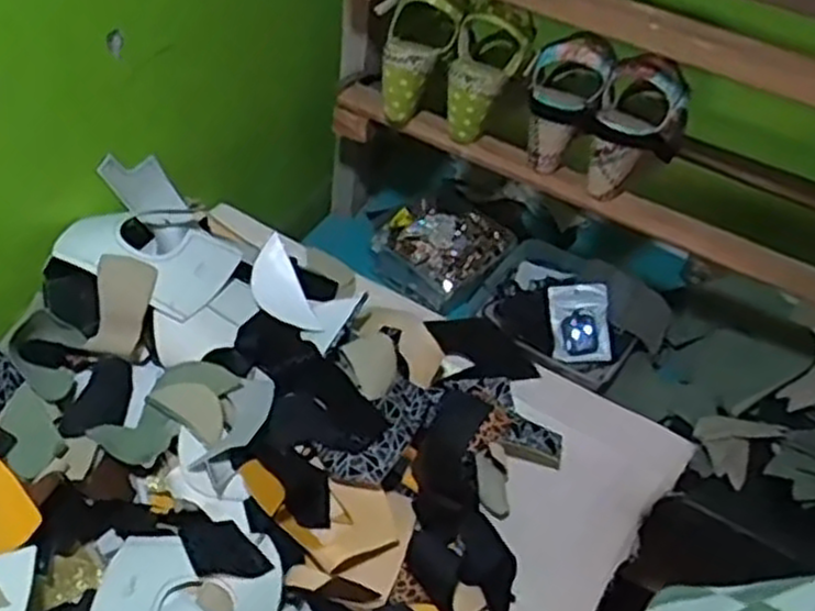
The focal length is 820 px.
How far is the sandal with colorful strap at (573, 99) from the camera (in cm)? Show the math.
Edge pixels: (595, 34), (533, 168)
Real size ≈ 16.0 cm
Size in the image = sqrt((595 - 533)^2 + (168 - 34)^2) = 148 px
Distance from the camera = focal length * real size / size in the image = 820 * 16.0 / 148 = 88.6 cm
